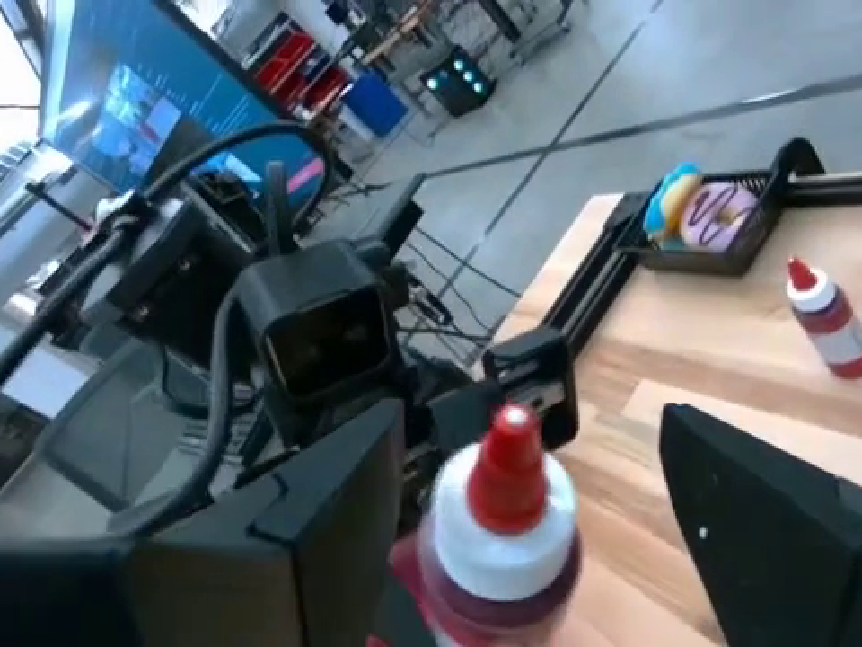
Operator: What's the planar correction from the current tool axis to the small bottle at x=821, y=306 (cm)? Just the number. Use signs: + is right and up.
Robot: 22.5, -7.3
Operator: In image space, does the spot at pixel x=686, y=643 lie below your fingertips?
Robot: yes
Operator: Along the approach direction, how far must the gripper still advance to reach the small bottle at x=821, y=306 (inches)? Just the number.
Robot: 11.3
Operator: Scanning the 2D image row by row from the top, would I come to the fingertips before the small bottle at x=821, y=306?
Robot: no
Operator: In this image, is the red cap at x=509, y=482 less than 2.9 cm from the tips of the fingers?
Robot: yes
